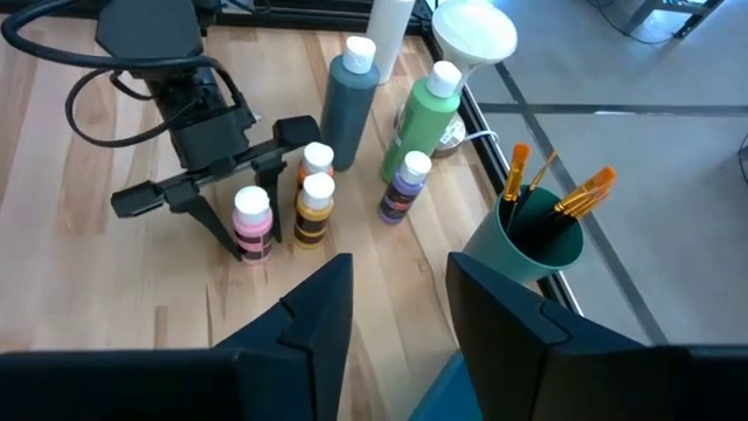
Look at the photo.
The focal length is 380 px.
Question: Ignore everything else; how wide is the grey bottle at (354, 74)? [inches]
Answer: 1.7 in.

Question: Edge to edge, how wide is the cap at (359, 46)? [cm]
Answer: 2.6 cm.

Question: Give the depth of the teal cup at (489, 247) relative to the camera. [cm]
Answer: 34.7 cm.

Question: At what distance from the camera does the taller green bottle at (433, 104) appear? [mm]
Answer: 363 mm.

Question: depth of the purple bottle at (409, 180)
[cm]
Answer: 37.9 cm.

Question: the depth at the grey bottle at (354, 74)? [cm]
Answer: 35.6 cm.

